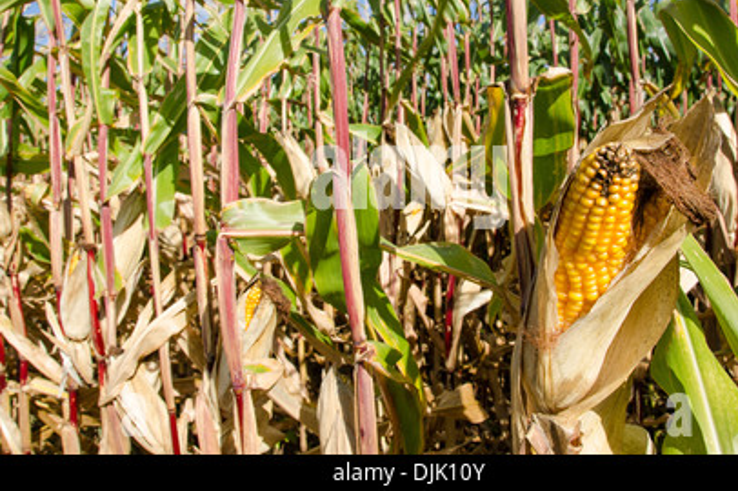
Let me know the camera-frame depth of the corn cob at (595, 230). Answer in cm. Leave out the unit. 63.2
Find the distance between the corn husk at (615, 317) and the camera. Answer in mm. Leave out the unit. 627
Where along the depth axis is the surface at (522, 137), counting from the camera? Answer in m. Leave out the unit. 0.617
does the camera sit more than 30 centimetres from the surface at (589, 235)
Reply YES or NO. YES.
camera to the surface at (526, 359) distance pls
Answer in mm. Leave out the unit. 639
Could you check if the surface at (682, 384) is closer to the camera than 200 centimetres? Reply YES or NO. YES.
